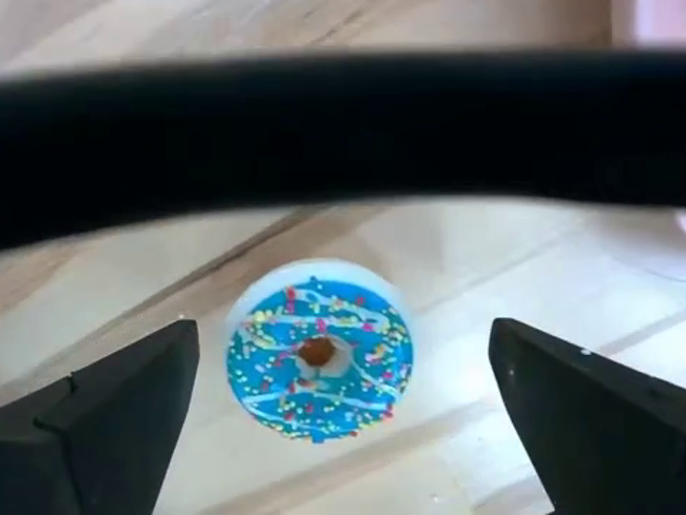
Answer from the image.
If I'm looking through this camera, how far away is point column 175, row 379?
(1) 3.5 inches
(2) 6.1 inches
(3) 10.5 inches
1

If I'm looking through this camera, how far away is point column 92, row 73?
(1) 7.5 inches
(2) 4.6 inches
2

If I'm looking through this camera, how far away is point column 635, row 215?
(1) 5.6 inches
(2) 3.5 inches
1

If I'm looking through this camera, how far away is point column 175, row 231?
(1) 5.3 inches
(2) 11.6 inches
(3) 25.3 inches
(4) 55.3 inches
1

If I'm looking through this camera, how far away is point column 37, row 275?
(1) 8.7 inches
(2) 23.5 inches
(3) 5.3 inches
(4) 14.3 inches
3

If I'm looking through this camera, how far away is point column 229, row 166?
(1) 11.0 inches
(2) 5.1 inches
(3) 23.6 inches
2

